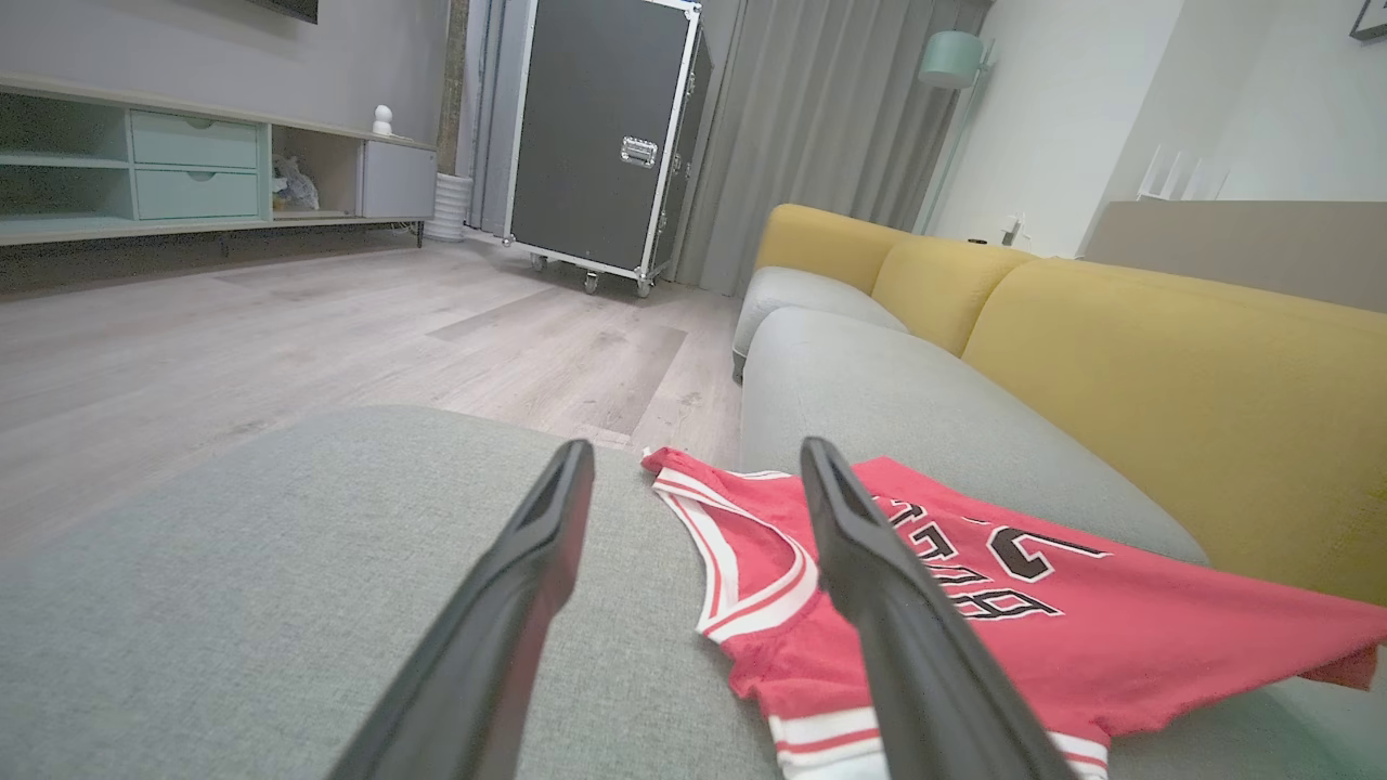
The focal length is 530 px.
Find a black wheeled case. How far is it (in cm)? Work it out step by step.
Location: (607, 141)
Edges: (518, 126), (674, 151)
Apparent size = √((674 - 518)² + (151 - 126)²) = 158 px
Physical size ≈ 71.1 cm
Depth = focal length × physical size / apparent size = 530 × 71.1 / 158 = 238.5 cm
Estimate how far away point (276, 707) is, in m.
0.19
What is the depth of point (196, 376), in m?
1.05
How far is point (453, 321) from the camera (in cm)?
174.5
